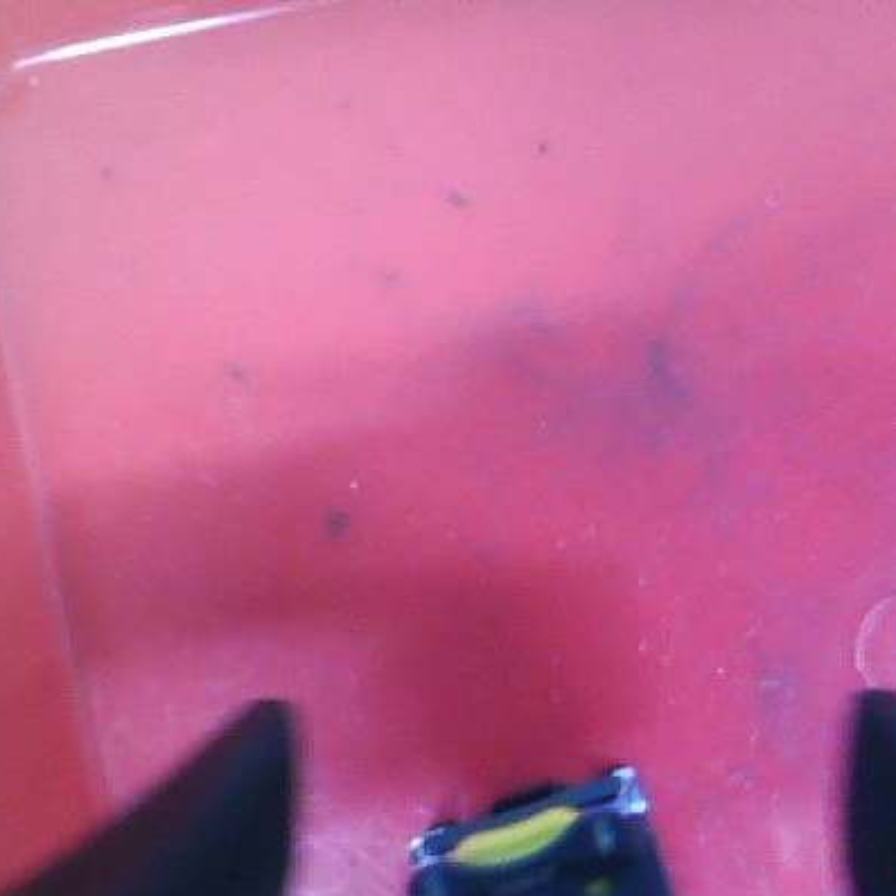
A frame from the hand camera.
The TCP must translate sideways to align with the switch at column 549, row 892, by 4 mm left.
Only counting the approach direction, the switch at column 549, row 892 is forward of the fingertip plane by 19 mm.
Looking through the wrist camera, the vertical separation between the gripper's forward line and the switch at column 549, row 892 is 33 mm down.
